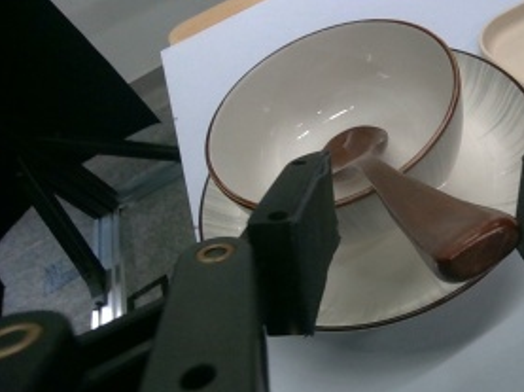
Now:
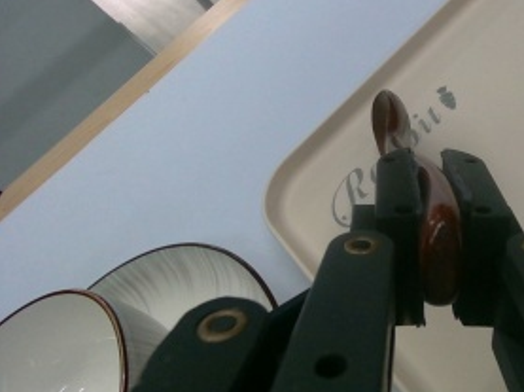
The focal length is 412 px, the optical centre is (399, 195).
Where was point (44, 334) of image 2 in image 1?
[333, 55]
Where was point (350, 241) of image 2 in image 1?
on the gripper
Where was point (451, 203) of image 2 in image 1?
on the gripper
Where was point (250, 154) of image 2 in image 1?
[452, 16]
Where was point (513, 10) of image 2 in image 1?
out of view
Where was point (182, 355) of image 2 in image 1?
on the gripper
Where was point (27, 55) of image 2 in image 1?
out of view
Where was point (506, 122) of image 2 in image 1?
out of view
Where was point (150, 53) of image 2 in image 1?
out of view
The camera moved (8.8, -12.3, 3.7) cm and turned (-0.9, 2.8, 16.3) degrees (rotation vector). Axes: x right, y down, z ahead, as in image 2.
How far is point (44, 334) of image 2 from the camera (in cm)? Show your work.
Match in image 1: (333, 55)
Lens distortion: small
Without the rotation = (333, 55) rotated by (0.9, -2.8, -16.3) degrees = (274, 74)
Shift in y = 74 - 334 = -260 px
Pixels from centre = 74 - 195 = -121 px
Depth = (focal length × move down - pixels from centre × move ahead) / shift = (412 × (-12.3) - (-121) × 3.7) / (-260) = (-5067.6 - (-447.7)) / (-260) = -4619.9 / (-260) = 17.8 cm
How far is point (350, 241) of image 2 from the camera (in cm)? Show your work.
Match in image 1: it moves with the camera, so can't triangulate
Depth ≈ 8.0 cm
